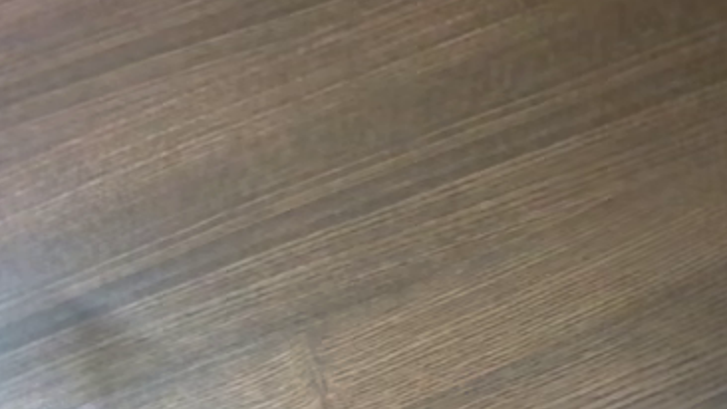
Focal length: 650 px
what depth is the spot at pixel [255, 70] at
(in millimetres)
349

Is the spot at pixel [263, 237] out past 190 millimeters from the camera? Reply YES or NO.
YES

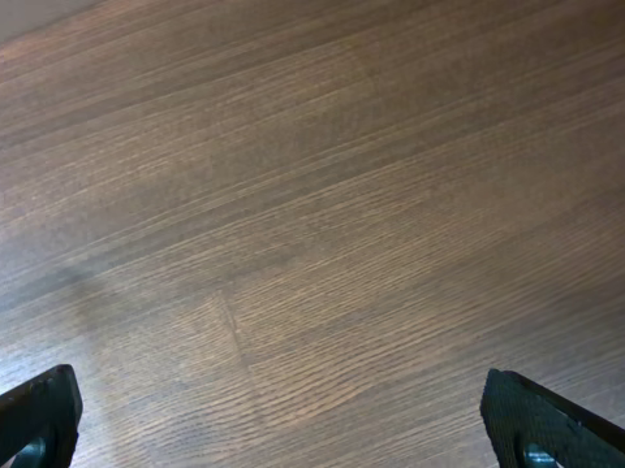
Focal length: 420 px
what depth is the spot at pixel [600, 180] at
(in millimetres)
319

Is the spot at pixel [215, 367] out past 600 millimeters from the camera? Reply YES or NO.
NO

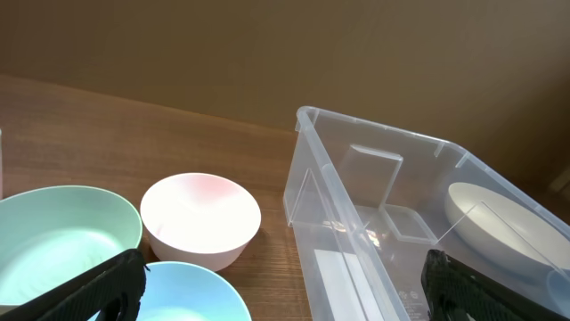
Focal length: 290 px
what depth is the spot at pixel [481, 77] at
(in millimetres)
645

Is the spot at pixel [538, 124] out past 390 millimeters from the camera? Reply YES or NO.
YES

